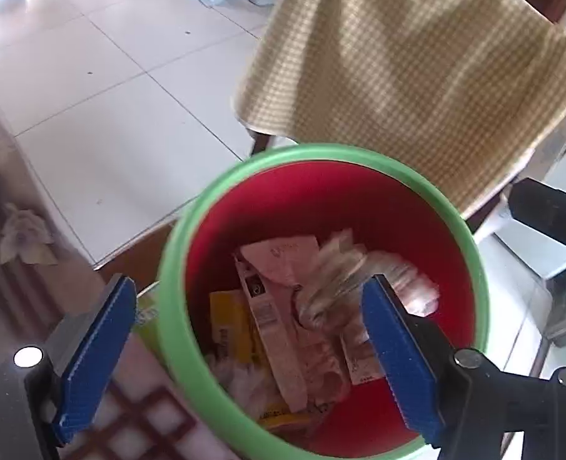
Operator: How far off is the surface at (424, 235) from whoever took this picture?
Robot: Approximately 32.1 cm.
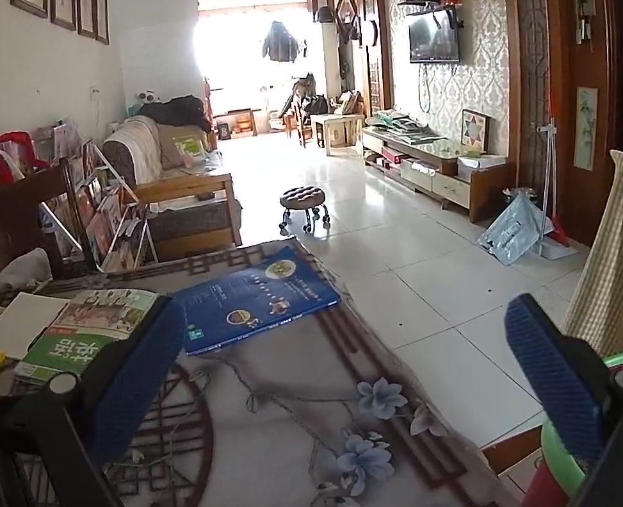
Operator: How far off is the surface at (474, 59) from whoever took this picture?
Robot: Approximately 252.8 cm.
